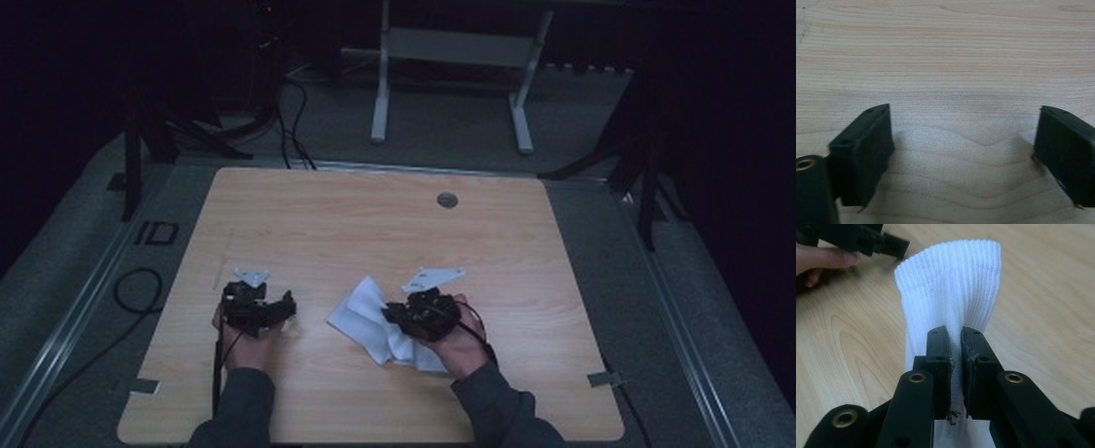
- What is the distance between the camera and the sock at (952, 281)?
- 0.112 meters
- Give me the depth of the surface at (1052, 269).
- 0.251 meters
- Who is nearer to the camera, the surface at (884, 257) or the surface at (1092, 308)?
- the surface at (1092, 308)
